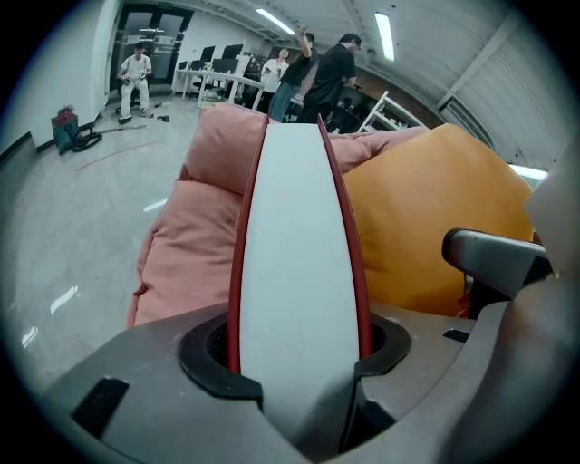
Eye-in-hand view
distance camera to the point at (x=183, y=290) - 14.8 centimeters
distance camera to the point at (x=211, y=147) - 19.7 centimeters
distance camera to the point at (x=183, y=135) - 104.8 centimeters
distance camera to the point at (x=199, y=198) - 21.7 centimeters
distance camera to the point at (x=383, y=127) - 246.7 centimeters
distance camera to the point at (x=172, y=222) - 18.7 centimeters
